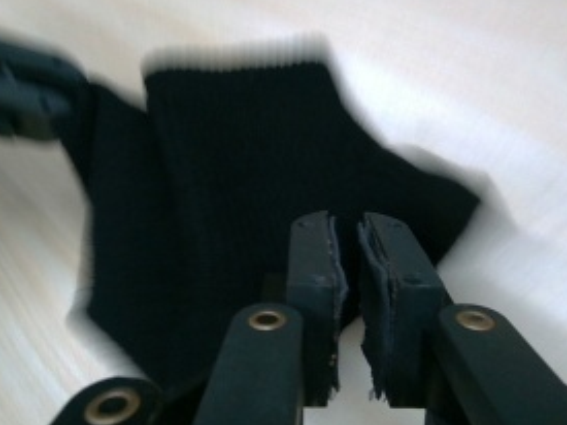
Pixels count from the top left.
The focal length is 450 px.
[INFO] distance from camera to the sock at [250, 172]: 17.0 cm
[INFO] measured depth of the spot at pixel [551, 168]: 14.1 cm
[INFO] range to the spot at pixel [23, 64]: 15.0 cm
